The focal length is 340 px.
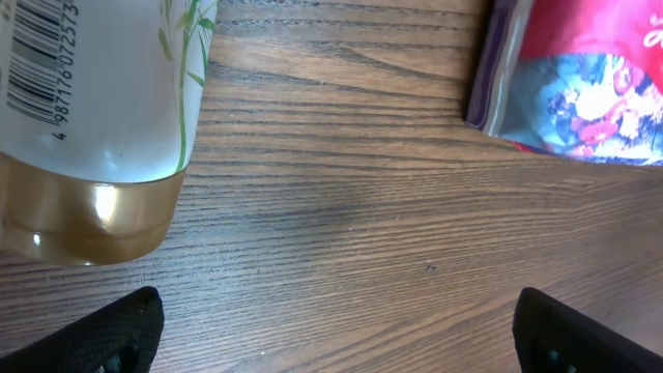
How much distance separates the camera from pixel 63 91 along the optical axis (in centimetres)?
7.0

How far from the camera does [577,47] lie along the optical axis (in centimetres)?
12.6

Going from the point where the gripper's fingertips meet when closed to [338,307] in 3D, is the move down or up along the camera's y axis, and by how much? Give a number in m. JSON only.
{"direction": "down", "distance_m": 0.035}

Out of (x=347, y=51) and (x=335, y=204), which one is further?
(x=335, y=204)

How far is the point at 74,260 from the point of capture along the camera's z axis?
84 millimetres

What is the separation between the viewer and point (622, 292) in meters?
0.343

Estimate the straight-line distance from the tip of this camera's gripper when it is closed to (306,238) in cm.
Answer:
7.3

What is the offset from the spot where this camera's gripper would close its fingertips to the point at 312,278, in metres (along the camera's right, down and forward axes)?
(-0.010, 0.014, 0.083)

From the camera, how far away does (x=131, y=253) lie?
0.094 meters

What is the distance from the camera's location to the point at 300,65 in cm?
13.2

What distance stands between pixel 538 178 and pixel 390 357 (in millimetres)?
157

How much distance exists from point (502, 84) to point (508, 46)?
0.64 inches

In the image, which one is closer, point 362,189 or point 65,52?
point 65,52

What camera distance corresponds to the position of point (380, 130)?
158 mm

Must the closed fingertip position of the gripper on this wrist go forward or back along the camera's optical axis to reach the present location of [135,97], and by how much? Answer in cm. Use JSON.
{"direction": "back", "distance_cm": 1.8}

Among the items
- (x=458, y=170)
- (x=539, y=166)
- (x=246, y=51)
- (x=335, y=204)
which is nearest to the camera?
(x=246, y=51)

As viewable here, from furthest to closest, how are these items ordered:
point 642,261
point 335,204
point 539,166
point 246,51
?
point 642,261
point 539,166
point 335,204
point 246,51

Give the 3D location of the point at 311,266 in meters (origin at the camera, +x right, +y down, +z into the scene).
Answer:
(-0.011, 0.041, 0.175)

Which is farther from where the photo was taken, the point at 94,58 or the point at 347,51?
the point at 347,51

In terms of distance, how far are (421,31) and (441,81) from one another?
26mm

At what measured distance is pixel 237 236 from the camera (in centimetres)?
15.2

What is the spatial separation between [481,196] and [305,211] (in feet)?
0.366

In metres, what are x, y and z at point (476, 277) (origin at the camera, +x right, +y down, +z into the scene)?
(0.100, 0.063, 0.234)

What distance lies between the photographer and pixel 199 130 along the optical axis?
0.418 feet

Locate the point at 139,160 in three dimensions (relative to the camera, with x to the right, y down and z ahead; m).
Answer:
(-0.048, -0.007, 0.082)

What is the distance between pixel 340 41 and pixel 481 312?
0.225 metres

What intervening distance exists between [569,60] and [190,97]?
13.8 centimetres
